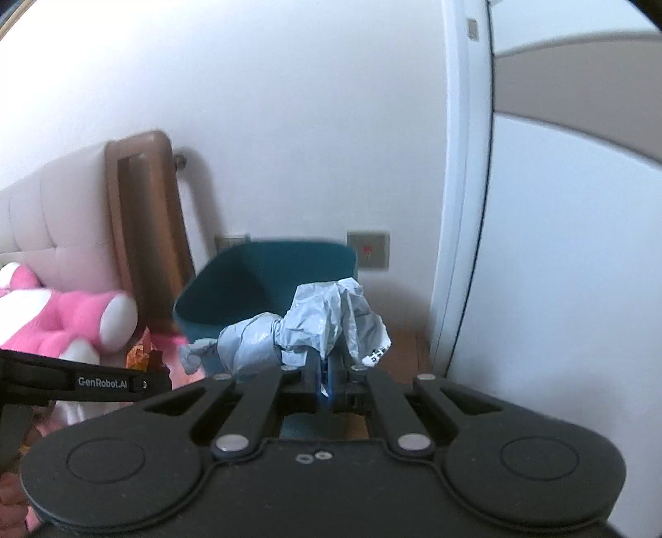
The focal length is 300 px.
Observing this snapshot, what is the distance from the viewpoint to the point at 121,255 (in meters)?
0.549

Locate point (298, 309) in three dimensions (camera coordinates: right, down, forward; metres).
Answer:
(-0.009, 0.010, 0.131)

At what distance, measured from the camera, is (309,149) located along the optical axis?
49.0 centimetres

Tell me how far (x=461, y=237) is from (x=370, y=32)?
0.381m

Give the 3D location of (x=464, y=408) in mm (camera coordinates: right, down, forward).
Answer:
(41, 34, 73)

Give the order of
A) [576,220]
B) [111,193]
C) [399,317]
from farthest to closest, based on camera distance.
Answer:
[399,317] > [111,193] > [576,220]

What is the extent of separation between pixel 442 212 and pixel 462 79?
248 mm

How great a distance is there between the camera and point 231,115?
1.517ft

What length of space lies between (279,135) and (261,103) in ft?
0.220

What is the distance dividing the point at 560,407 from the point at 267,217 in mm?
548

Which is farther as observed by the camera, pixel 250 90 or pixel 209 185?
pixel 209 185

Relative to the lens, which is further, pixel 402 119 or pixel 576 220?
pixel 402 119

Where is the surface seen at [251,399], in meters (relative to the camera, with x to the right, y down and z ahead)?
(-0.018, 0.030, 0.076)

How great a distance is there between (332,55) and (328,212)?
286 mm

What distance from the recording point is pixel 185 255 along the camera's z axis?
0.549 meters

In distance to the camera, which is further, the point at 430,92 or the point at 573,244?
the point at 430,92

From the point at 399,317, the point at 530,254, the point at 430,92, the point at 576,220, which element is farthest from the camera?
the point at 399,317

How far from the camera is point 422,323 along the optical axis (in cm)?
65.4

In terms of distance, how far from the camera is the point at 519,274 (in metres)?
0.307

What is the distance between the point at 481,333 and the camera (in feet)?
1.463

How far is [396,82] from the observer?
1.317 ft

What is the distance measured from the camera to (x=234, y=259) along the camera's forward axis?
0.462 m

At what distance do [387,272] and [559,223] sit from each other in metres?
0.401
